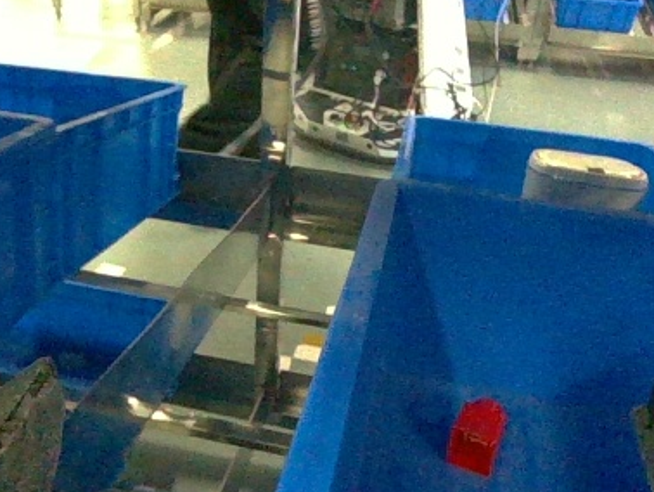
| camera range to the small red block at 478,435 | 0.49m |
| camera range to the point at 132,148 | 0.84m |
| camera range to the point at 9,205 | 0.56m |
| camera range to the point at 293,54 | 0.93m |
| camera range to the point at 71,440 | 0.44m |
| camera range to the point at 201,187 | 1.03m |
